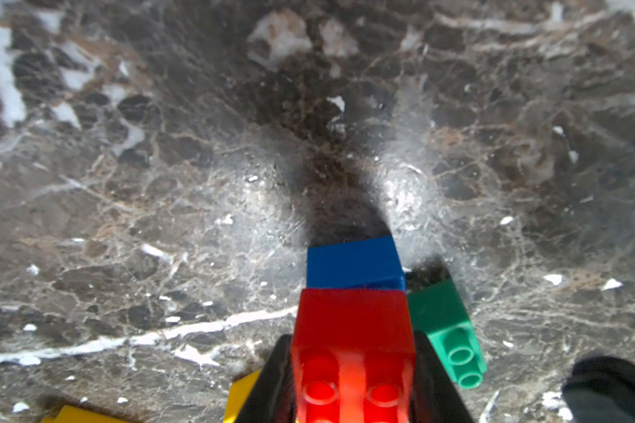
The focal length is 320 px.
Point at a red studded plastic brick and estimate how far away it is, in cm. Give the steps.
Position in the image: (354, 344)
Opposite edges: (292, 363), (413, 368)
Apparent size = sqrt((413 - 292)^2 + (368 - 363)^2) = 121 px
True size ≈ 3.0 cm
Depth = focal length * true size / apparent size = 320 * 3.0 / 121 = 7.9 cm
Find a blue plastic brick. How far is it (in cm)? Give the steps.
Position in the image: (360, 263)
Opposite edges: (307, 260), (400, 263)
Apparent size = sqrt((400 - 307)^2 + (263 - 260)^2) = 93 px
True size ≈ 3.2 cm
Depth = focal length * true size / apparent size = 320 * 3.2 / 93 = 11.0 cm
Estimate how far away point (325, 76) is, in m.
0.089
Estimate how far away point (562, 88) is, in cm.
9.5
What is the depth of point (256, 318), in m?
0.130
